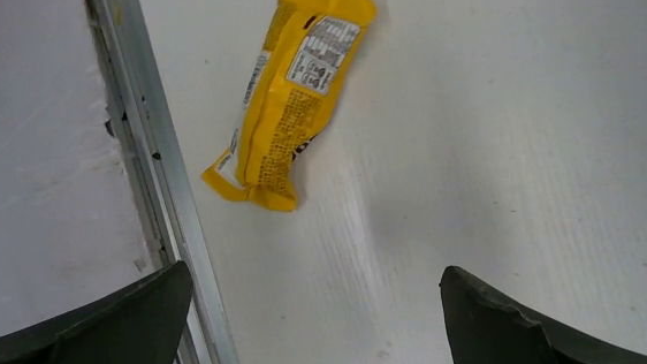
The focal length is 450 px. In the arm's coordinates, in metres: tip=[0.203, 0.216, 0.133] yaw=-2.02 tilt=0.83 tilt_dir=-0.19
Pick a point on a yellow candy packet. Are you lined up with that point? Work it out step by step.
Yellow candy packet: at (319, 22)
Where the gripper would land, going straight down: (379, 235)
Gap right in the picture ~ -0.029 m
Gap up in the picture ~ 0.115 m
Picture right, in the arm's axes = (cos(yaw), sin(yaw)) = (cos(-2.02), sin(-2.02)) = (-0.434, -0.901)
Picture up, in the arm's axes = (-sin(yaw), cos(yaw)) = (0.901, -0.434)
Move = gap right * picture right + gap up * picture up = -0.029 * (-0.434, -0.901) + 0.115 * (0.901, -0.434) = (0.116, -0.024) m
Target = tip + move = (0.203, 0.216) + (0.116, -0.024) = (0.319, 0.192) m
Length of the move = sqrt(0.116**2 + (-0.024)**2) = 0.118 m
Lined up (within 0.02 m)? 0.118 >= 0.02, so no
